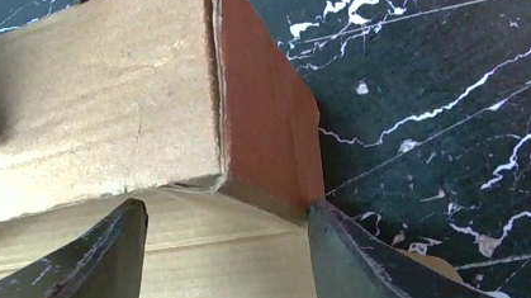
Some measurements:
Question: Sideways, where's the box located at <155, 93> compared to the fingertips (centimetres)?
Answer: left 1.5 centimetres

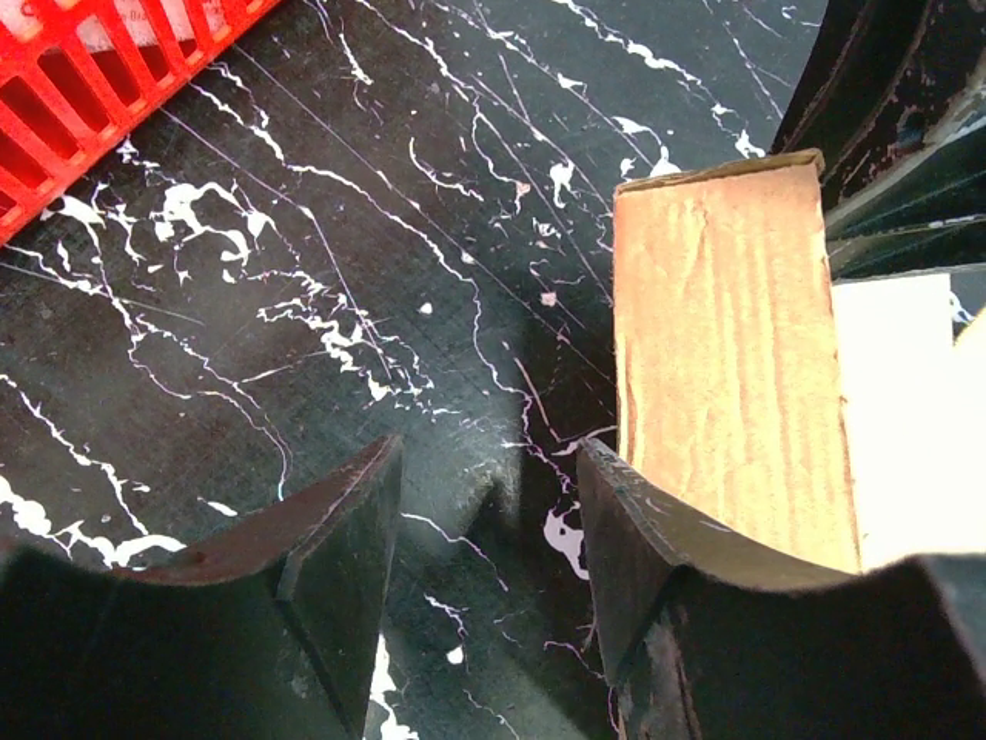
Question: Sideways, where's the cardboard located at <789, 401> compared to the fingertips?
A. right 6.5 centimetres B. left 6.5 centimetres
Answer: A

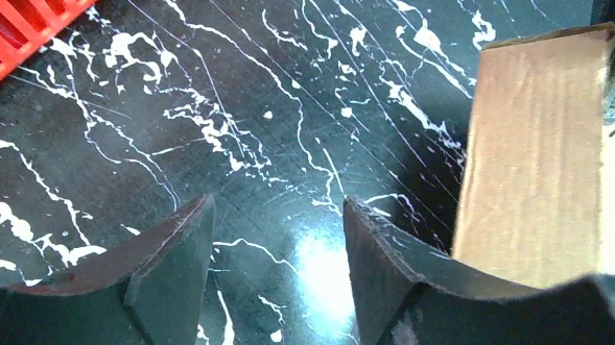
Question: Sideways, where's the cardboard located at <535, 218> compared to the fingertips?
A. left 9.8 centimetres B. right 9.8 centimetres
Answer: B

